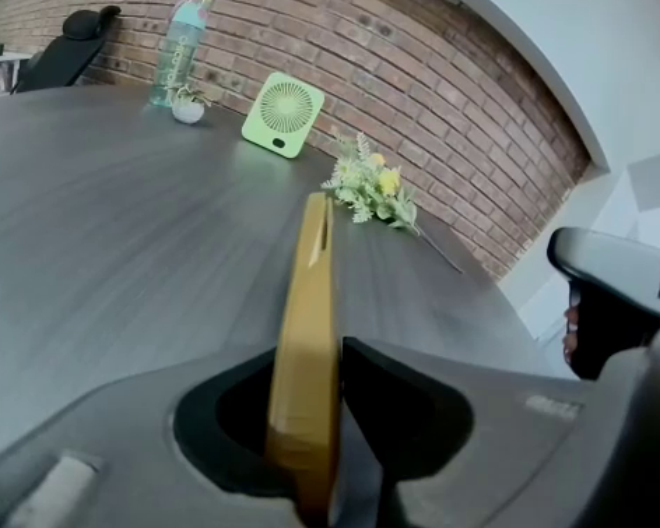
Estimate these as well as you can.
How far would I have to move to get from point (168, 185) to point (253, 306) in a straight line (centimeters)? 15.6 centimeters
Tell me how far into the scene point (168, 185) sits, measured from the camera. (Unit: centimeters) 16.9 centimeters
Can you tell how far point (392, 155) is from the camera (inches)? 25.2 inches
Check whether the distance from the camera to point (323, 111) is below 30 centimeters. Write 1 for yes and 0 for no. 0
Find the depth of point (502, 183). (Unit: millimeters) 659 millimeters
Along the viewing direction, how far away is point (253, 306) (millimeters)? 134 millimeters
